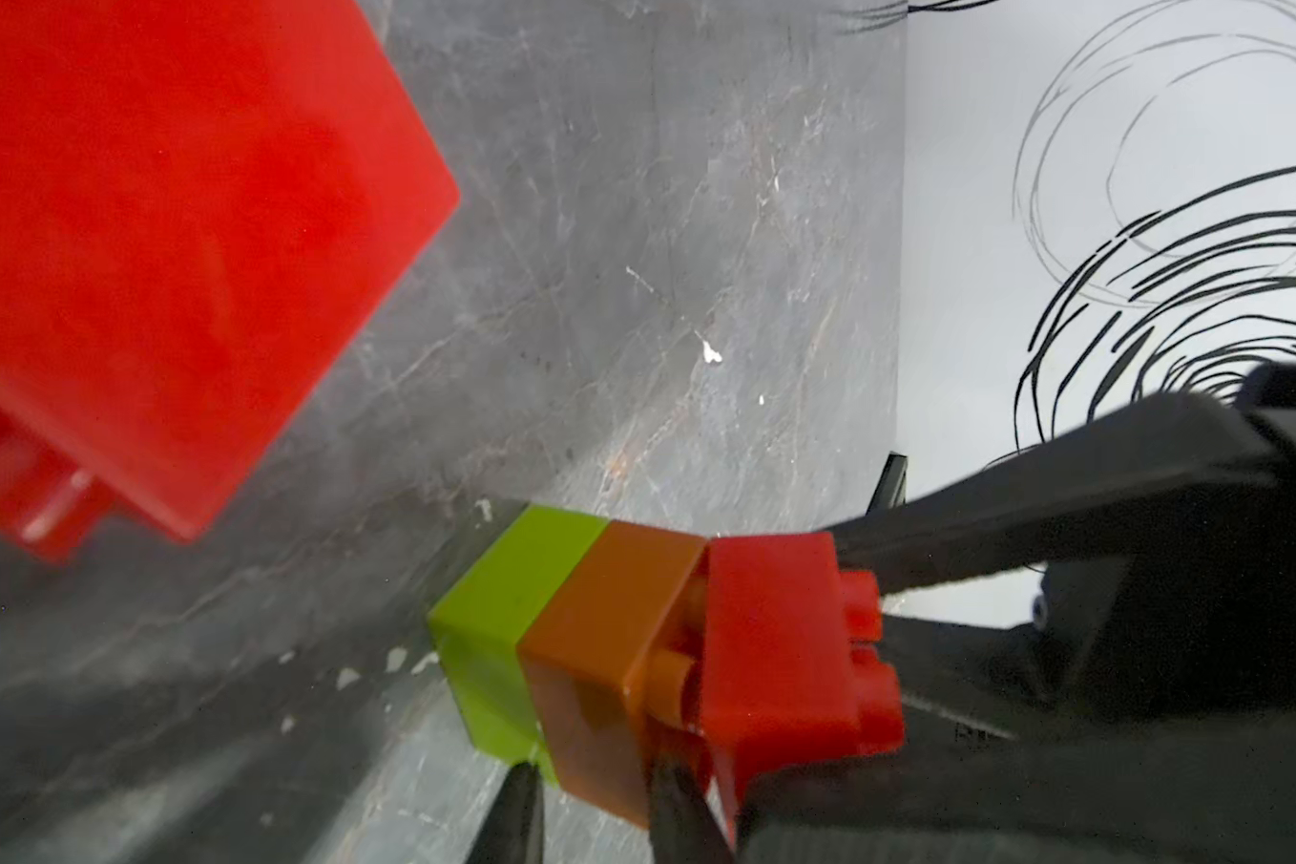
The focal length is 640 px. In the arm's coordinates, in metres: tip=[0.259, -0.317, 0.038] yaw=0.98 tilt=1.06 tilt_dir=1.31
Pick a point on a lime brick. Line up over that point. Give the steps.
Lime brick: at (512, 613)
Where the gripper would land: (592, 769)
Offset right in the picture: about 0.004 m
Offset up in the picture: about 0.018 m
Picture right, in the arm's axes = (cos(yaw), sin(yaw)) = (cos(0.98), sin(0.98)) = (0.557, 0.830)
Picture up, in the arm's axes = (-sin(yaw), cos(yaw)) = (-0.830, 0.557)
Move = offset right * picture right + offset up * picture up = 0.004 * (0.557, 0.830) + 0.018 * (-0.830, 0.557) = (-0.013, 0.013) m
Target = tip + move = (0.259, -0.317) + (-0.013, 0.013) = (0.246, -0.304) m
Length of the move = sqrt((-0.013)^2 + 0.013^2) = 0.018 m
Lined up already (within 0.02 m)? 0.018 < 0.02, so yes
